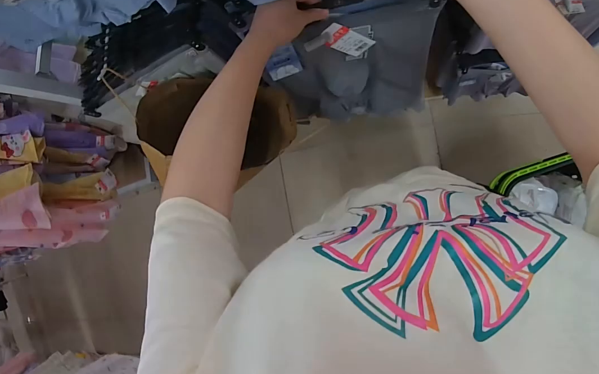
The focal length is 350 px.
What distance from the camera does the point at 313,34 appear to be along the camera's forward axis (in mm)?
464

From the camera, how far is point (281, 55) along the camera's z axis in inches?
19.47

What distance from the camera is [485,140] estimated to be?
120.1 cm

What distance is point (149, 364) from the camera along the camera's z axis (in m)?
0.185

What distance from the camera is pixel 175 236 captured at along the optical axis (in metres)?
0.259

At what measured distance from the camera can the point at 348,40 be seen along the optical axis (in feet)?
1.600

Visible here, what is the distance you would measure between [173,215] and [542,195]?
3.037 feet

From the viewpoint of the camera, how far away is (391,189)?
0.337 meters

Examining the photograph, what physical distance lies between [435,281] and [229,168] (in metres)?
0.208

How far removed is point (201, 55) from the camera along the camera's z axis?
1.709ft

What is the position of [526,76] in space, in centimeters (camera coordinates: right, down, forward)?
(16.7, -9.2, 21.3)

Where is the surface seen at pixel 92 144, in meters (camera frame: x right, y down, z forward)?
(-0.685, -0.160, 0.983)

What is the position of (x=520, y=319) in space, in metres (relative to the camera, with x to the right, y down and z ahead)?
(0.117, 0.069, 0.146)

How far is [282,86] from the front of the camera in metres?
0.607
